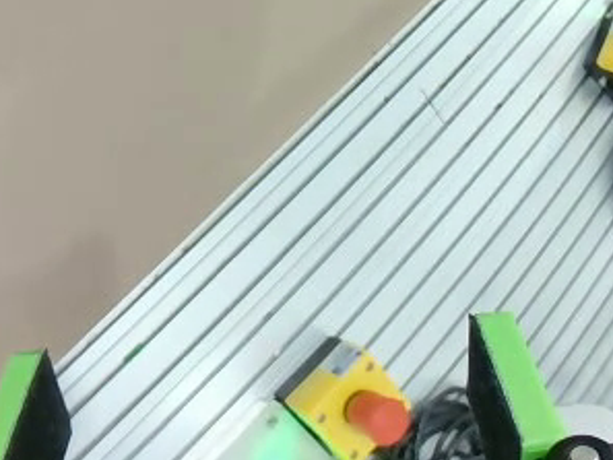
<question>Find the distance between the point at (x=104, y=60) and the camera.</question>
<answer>39.9 centimetres</answer>
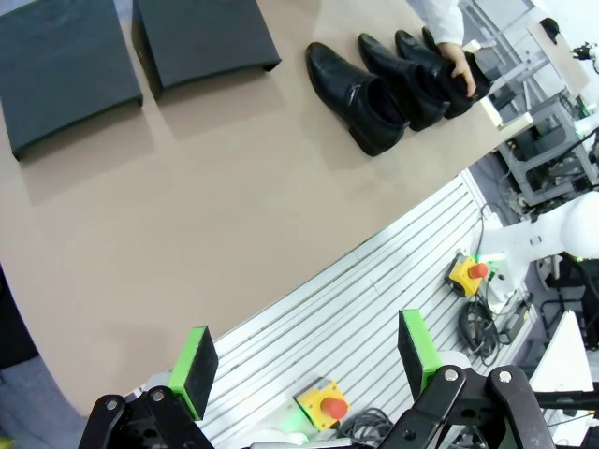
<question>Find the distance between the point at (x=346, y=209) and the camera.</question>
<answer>59.2 centimetres</answer>
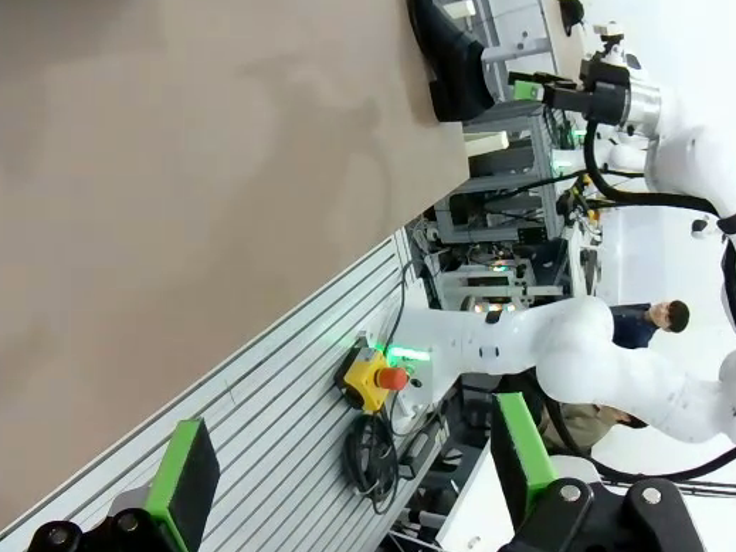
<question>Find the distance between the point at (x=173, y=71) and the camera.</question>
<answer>40.1 centimetres</answer>
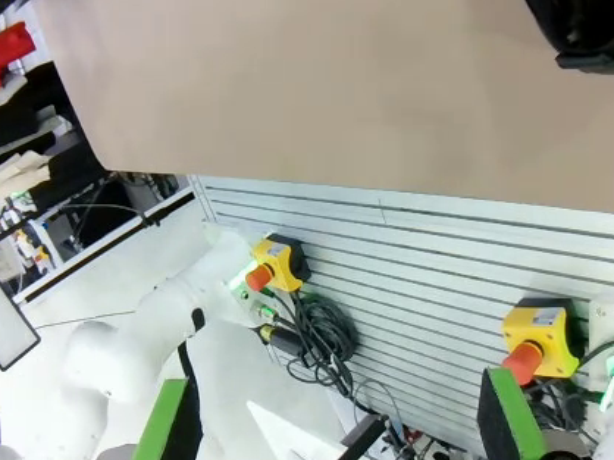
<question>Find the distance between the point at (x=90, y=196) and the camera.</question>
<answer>366.1 centimetres</answer>
